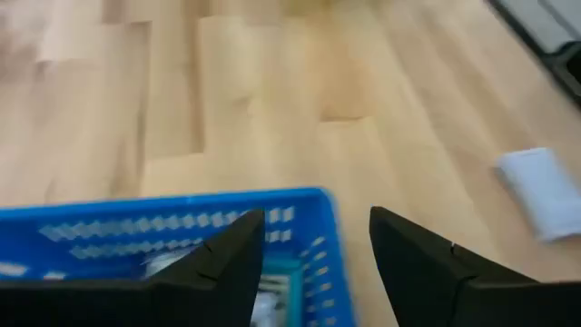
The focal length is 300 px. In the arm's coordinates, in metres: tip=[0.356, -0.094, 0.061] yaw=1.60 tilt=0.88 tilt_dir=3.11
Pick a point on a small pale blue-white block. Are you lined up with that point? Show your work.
Small pale blue-white block: pixel (533, 173)
Spot straight below the gripper: (306, 249)
Offset right in the image ≈ 0.159 m
Offset up in the image ≈ 0.058 m
Image right, in the arm's axes = (cos(yaw), sin(yaw)) = (cos(1.60), sin(1.60)) = (-0.029, 1.000)
Image up, in the arm's axes = (-sin(yaw), cos(yaw)) = (-1.000, -0.029)
Move = offset right · image right + offset up · image up = 0.159 · (-0.029, 1.000) + 0.058 · (-1.000, -0.029) = (-0.063, 0.157) m
New position = tip + move = (0.356, -0.094) + (-0.063, 0.157) = (0.293, 0.063) m
Distance to move = √((-0.063)² + 0.157²) = 0.169 m
Lined up (within 0.02 m)? 0.169 ≥ 0.02, so no
